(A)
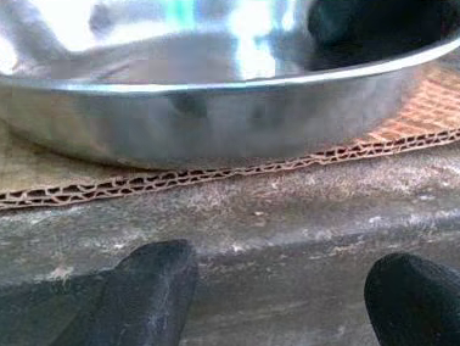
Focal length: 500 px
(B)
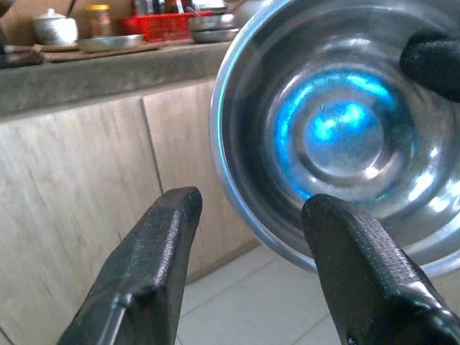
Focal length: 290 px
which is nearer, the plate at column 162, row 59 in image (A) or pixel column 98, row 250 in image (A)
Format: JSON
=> {"value": "pixel column 98, row 250 in image (A)"}
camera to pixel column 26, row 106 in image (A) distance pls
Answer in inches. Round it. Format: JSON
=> {"value_in": 5}
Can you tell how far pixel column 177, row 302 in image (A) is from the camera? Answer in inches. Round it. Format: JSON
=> {"value_in": 3}
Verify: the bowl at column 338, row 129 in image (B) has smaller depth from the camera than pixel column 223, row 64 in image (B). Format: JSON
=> {"value": false}
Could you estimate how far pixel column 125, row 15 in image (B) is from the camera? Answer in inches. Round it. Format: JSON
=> {"value_in": 43}
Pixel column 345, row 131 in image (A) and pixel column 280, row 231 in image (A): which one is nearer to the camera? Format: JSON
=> {"value": "pixel column 280, row 231 in image (A)"}
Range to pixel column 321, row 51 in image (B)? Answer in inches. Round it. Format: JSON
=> {"value_in": 6}
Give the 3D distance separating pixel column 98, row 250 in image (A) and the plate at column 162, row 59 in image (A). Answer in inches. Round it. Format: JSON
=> {"value_in": 5}
